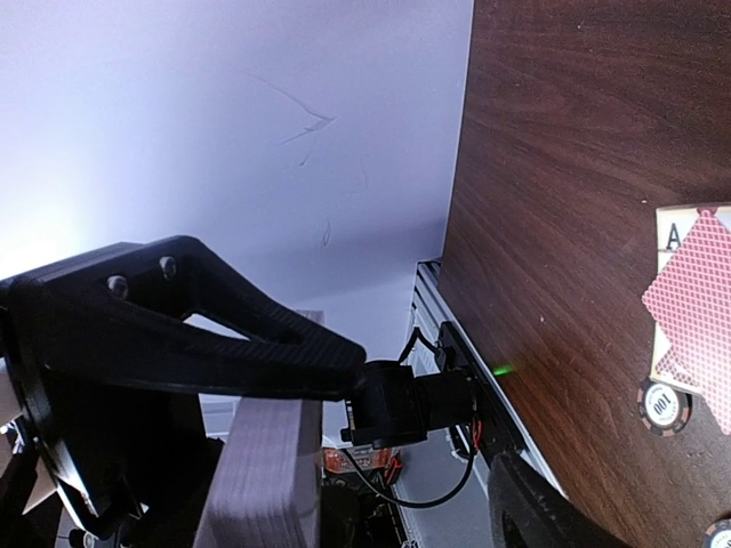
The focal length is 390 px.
real distance pixel x=589, y=426 to the dark chip at x=665, y=405 (millimetres) ... 77
real distance pixel x=486, y=459 to pixel x=626, y=207 (millimetres) ... 299
real distance pixel x=386, y=215 to pixel x=366, y=422 (millimetres) ... 279
